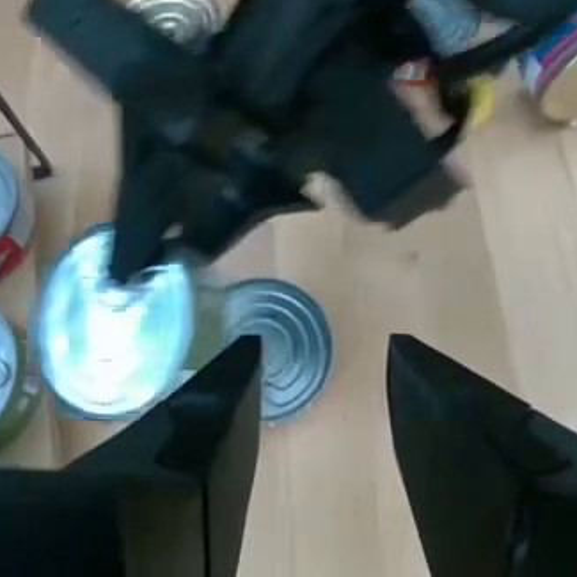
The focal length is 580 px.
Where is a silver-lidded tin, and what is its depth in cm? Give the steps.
Position in the image: (123, 334)
Opposite edges: (51, 386), (189, 258)
Size in the image = √((189 - 51)² + (386 - 258)²) = 188 px
True size ≈ 7.6 cm
Depth = focal length × true size / size in the image = 580 × 7.6 / 188 = 23.4 cm
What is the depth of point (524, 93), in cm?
43.4
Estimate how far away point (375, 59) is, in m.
0.20
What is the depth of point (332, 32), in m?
0.19
